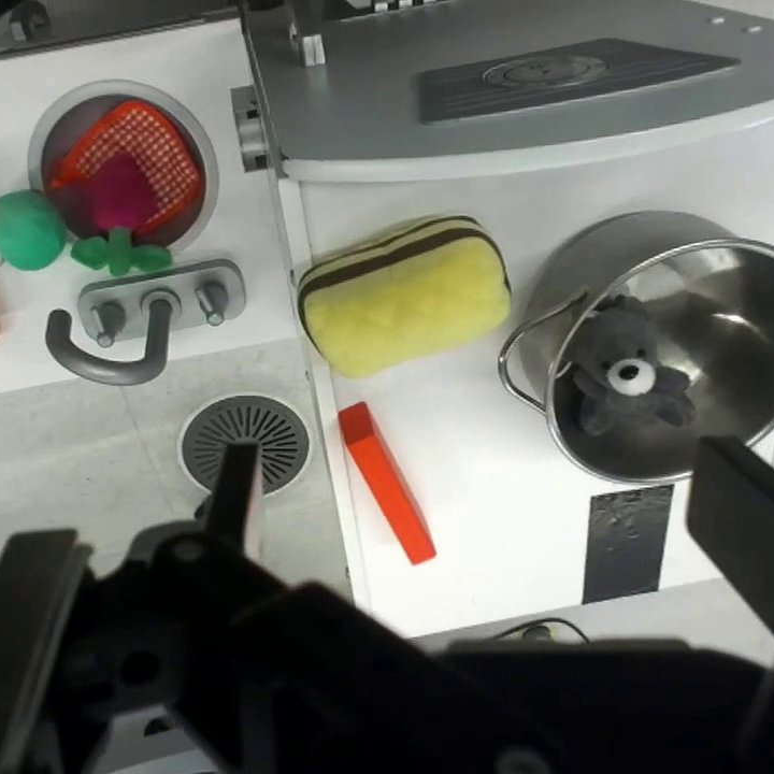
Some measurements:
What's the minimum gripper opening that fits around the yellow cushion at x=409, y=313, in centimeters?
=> 5.4 cm
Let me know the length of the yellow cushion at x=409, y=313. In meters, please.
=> 0.084 m
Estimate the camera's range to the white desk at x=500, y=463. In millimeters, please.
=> 428 mm
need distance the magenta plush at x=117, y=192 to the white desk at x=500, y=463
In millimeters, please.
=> 457 mm
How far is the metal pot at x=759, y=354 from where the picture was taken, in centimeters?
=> 35.7 cm
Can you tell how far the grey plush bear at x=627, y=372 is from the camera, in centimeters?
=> 35.8 cm
